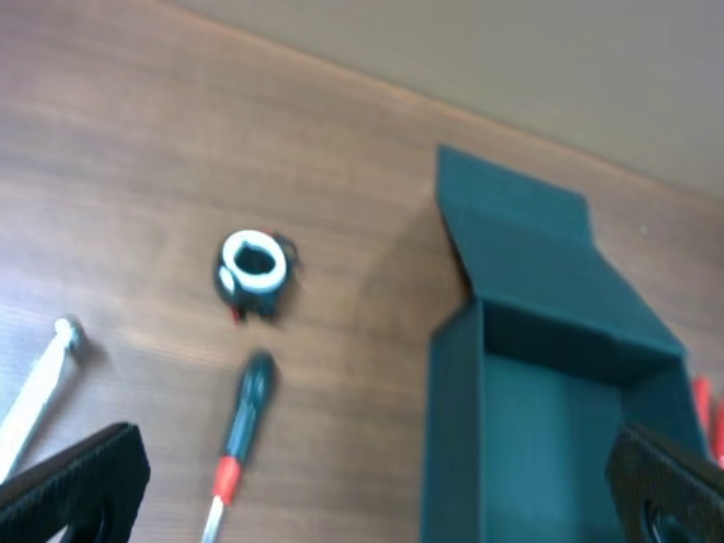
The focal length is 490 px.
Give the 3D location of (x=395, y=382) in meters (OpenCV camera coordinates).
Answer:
(0.027, 0.088, 0.388)

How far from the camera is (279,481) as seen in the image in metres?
0.328

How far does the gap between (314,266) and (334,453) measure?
15.4cm

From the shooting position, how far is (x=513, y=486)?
1.218 ft

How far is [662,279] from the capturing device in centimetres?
55.5

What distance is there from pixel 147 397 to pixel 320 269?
16.5 centimetres

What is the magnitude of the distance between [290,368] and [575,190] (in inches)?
16.47

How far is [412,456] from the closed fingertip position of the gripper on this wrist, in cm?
29.0

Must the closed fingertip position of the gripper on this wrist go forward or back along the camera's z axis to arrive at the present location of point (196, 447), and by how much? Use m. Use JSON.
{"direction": "forward", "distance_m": 0.228}

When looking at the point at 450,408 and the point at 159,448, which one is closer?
the point at 159,448

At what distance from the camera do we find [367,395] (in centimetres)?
37.6

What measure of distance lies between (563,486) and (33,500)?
403 millimetres

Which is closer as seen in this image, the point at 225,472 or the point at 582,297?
the point at 225,472

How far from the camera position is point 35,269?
34.9 cm

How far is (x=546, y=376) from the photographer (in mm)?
431

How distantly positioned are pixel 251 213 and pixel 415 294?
0.526 ft

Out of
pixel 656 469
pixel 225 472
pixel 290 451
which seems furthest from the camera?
pixel 290 451

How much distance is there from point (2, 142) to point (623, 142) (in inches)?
26.27

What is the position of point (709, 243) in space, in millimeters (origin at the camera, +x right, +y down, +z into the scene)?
(458, -37, 622)

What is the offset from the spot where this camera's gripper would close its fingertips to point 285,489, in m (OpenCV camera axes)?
(-0.053, 0.111, 0.231)

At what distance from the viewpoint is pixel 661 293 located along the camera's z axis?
542mm

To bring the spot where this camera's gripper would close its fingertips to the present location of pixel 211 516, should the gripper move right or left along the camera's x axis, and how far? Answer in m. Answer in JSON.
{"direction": "left", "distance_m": 0.096}

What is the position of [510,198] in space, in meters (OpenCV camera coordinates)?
(0.166, -0.081, 0.541)

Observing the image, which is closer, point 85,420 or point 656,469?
point 656,469

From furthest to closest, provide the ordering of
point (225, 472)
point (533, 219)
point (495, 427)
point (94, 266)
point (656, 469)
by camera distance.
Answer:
point (533, 219)
point (495, 427)
point (94, 266)
point (225, 472)
point (656, 469)

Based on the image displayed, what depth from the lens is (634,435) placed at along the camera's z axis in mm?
85

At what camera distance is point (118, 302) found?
35.5 centimetres
